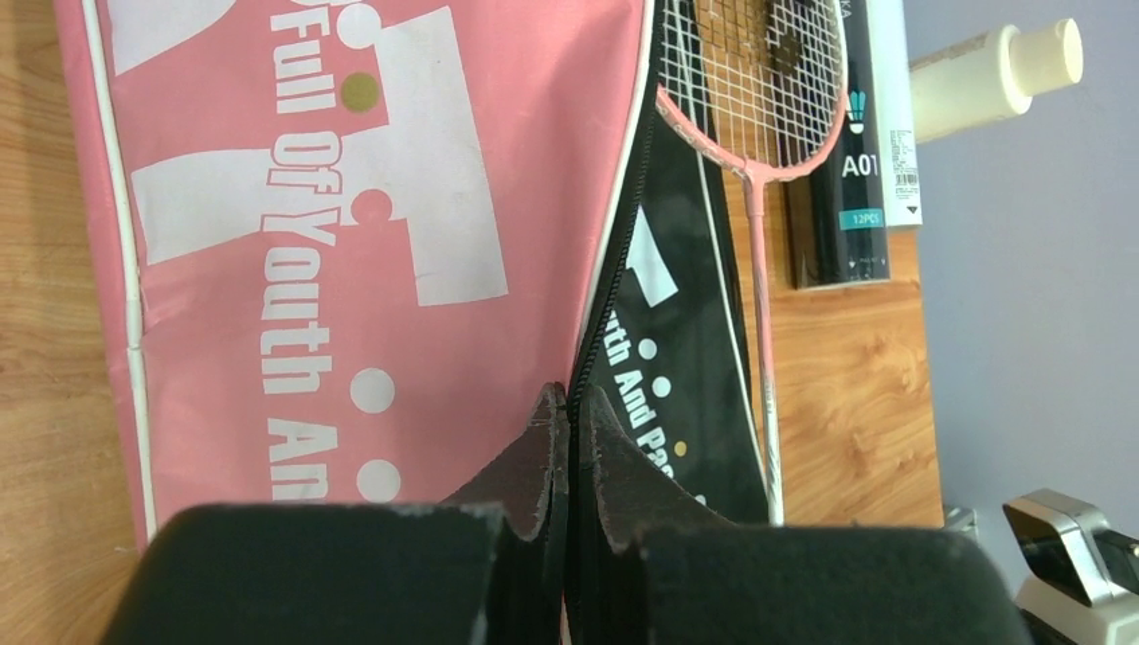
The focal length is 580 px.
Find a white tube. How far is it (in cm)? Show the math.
Position in the image: (978, 81)
Edge pixels: (983, 35), (1007, 117)
Size in pixels = √((1007 - 983)² + (117 - 35)²) = 85 px
True size ≈ 6.7 cm
Depth = focal length × true size / size in pixels = 580 × 6.7 / 85 = 45.7 cm
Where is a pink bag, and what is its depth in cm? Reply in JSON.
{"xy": [353, 155], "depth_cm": 17.6}
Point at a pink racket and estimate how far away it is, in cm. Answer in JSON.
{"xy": [752, 66], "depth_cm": 44.9}
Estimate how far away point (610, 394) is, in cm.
33.0
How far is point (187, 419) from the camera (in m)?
0.189
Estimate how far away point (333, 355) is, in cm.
17.6
